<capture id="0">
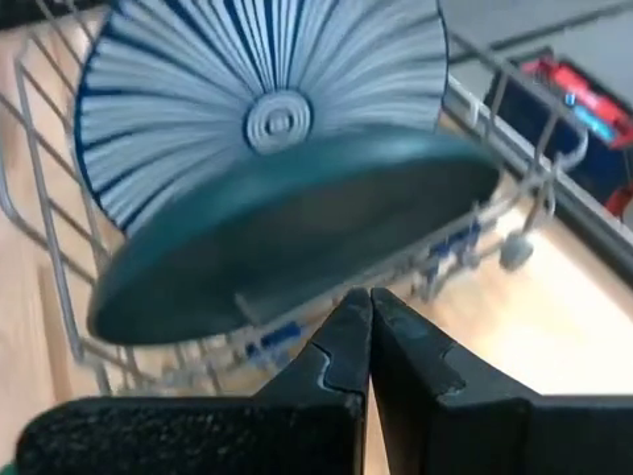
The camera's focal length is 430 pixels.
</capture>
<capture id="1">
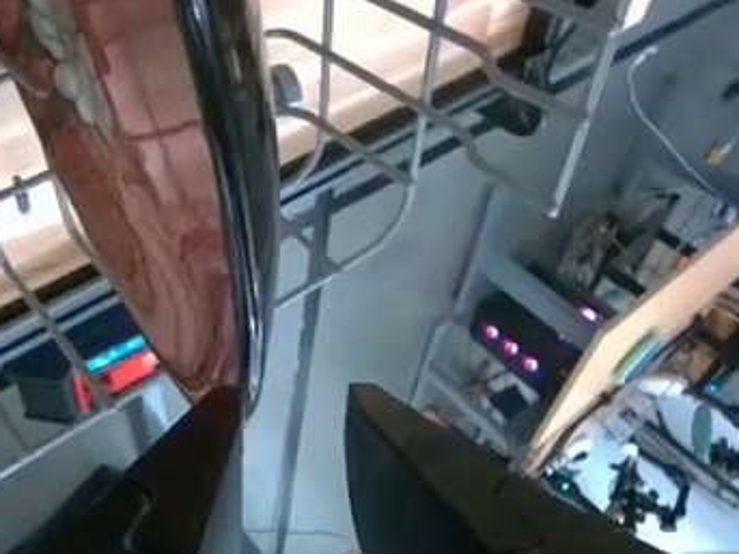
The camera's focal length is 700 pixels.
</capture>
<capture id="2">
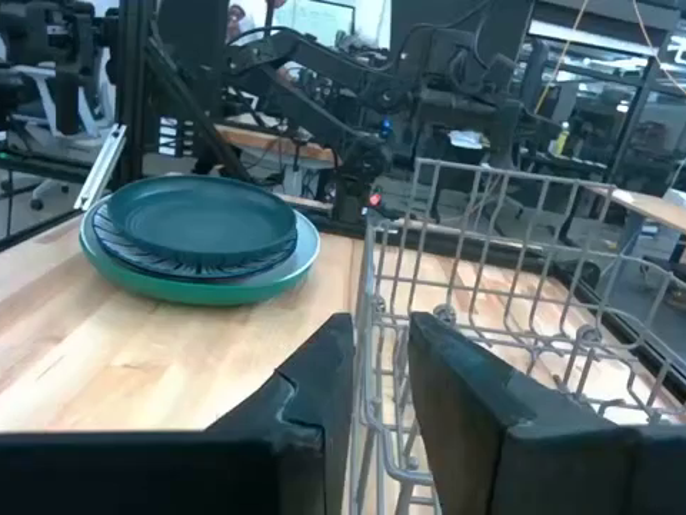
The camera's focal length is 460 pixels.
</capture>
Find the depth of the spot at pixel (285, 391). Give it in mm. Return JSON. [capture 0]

{"estimate_mm": 61}

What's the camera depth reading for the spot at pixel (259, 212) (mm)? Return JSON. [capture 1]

{"estimate_mm": 115}

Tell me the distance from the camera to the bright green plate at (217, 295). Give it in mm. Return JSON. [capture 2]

{"estimate_mm": 444}

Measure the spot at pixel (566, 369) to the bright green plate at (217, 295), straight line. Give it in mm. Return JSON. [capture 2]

{"estimate_mm": 340}

